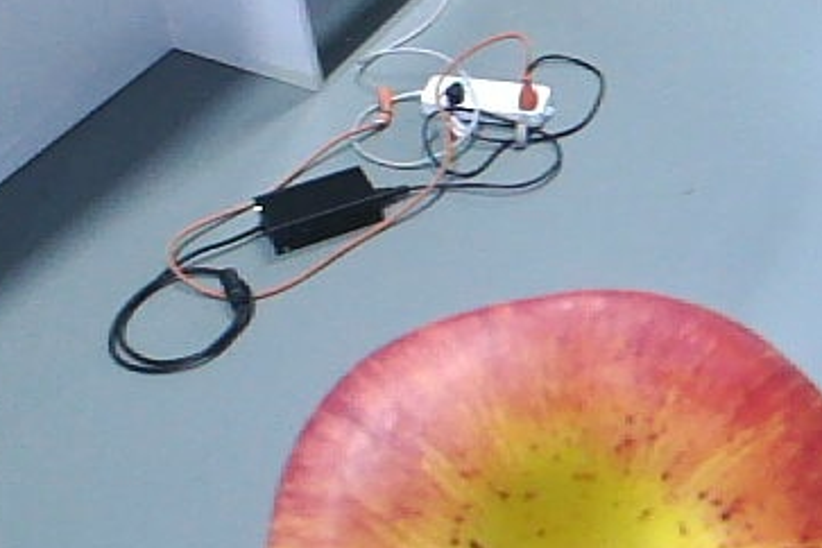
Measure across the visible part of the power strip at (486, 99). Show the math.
True size ≈ 22.7 cm
Edge pixels: (422, 93), (552, 107)
Size in the image = √((552 - 422)² + (107 - 93)²) = 131 px
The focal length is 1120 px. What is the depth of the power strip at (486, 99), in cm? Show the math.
Distance from the camera = focal length × true size / size in the image = 1120 × 22.7 / 131 = 194.1 cm
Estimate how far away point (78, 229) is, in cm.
172.9
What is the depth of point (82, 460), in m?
1.436
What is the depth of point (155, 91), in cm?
196.8
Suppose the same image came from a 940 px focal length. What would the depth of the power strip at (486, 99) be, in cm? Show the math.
Distance from the camera = focal length × true size / size in the image = 940 × 22.7 / 131 = 162.9 cm
